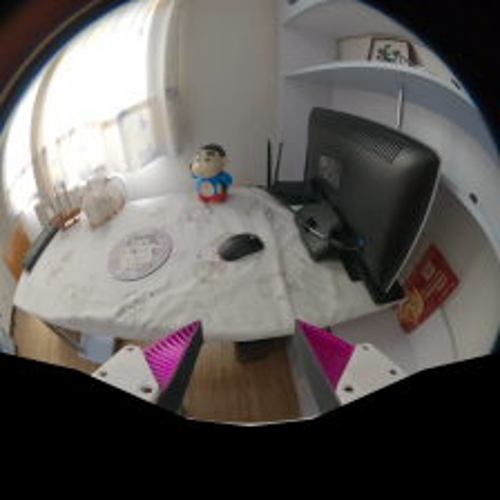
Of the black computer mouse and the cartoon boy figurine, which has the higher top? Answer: The cartoon boy figurine.
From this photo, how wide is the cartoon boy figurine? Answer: 10.2 cm.
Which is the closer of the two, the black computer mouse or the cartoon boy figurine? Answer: The black computer mouse.
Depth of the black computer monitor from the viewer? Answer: 29.2 cm.
